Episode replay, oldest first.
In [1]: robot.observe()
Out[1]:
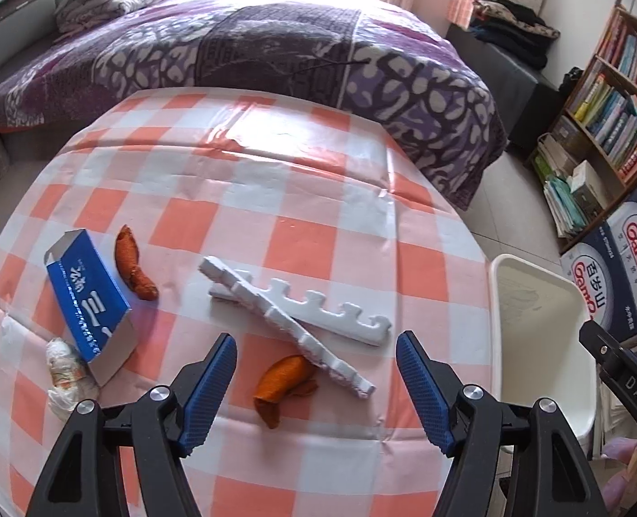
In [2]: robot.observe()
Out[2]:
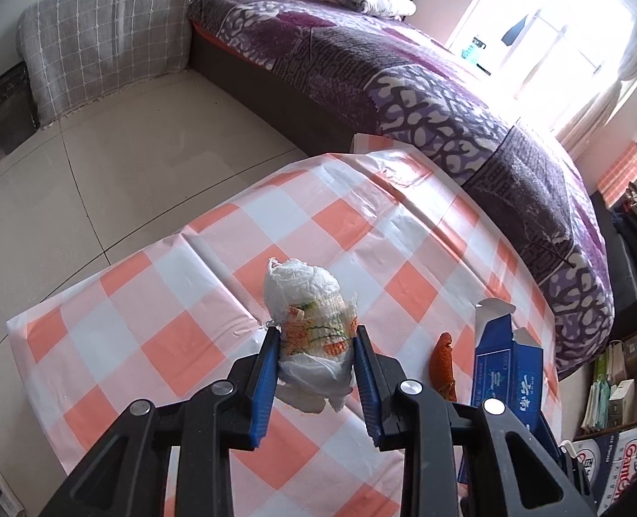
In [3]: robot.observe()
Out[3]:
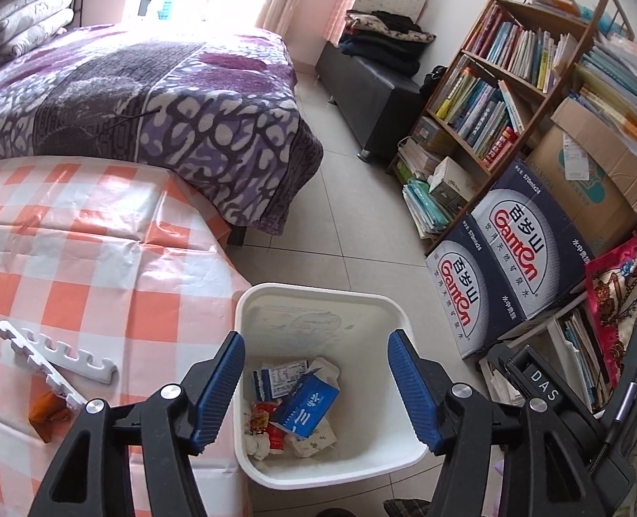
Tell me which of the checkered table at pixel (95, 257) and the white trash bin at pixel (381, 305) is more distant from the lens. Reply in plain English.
The white trash bin is further.
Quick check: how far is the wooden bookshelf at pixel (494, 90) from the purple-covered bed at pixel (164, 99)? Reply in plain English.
approx 37.4 inches
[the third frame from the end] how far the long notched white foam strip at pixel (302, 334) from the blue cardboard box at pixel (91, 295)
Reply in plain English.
The distance is about 6.3 inches.
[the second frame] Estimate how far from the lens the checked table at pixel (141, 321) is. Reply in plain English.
I'd say 7.9 inches.
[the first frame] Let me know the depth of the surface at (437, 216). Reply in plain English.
Roughly 11.5 inches from the viewpoint.
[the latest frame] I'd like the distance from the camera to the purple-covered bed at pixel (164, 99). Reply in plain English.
Somewhere near 14.1 inches.
